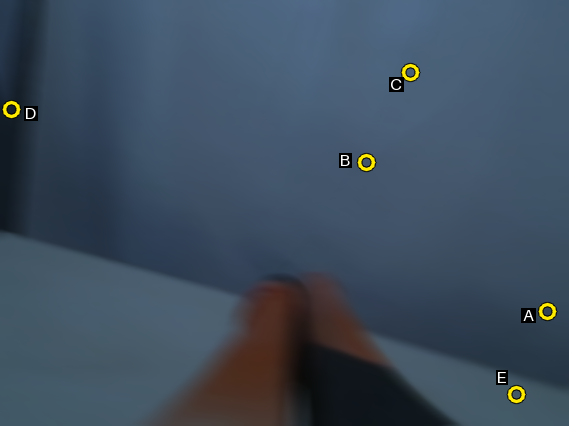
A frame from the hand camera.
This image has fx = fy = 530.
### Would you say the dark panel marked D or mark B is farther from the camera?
the dark panel marked D

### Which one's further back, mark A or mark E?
mark A

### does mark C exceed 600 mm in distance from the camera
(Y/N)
Y

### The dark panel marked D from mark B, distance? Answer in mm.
around 657 mm

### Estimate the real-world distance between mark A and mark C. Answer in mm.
around 474 mm

